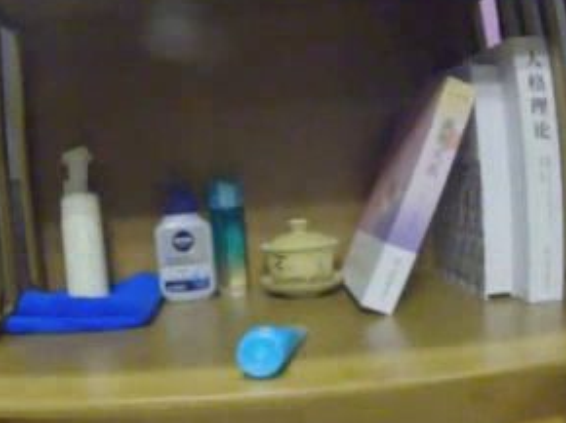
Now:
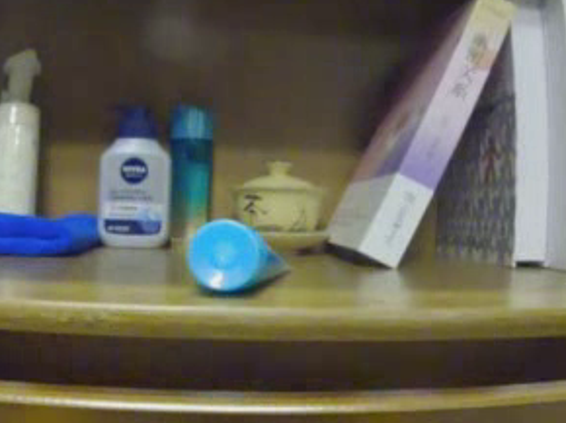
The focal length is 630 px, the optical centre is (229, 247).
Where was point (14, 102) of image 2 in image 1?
[76, 193]
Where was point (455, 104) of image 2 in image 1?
[430, 181]
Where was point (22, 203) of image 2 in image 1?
[97, 276]
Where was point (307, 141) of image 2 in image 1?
[319, 194]
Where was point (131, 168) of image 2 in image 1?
[180, 239]
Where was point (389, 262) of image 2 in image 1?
[387, 310]
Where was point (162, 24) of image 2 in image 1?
[187, 107]
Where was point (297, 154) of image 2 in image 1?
[312, 209]
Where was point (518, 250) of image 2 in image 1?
[489, 287]
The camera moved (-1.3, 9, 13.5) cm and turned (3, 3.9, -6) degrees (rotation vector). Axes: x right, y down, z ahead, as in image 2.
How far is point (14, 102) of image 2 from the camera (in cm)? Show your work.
Match in image 1: (76, 193)
Lens distortion: too large to triangulate
Depth ~ 52.6 cm
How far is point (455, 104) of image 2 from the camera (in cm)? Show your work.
Match in image 1: (430, 181)
Lens distortion: too large to triangulate
Depth ~ 39.5 cm
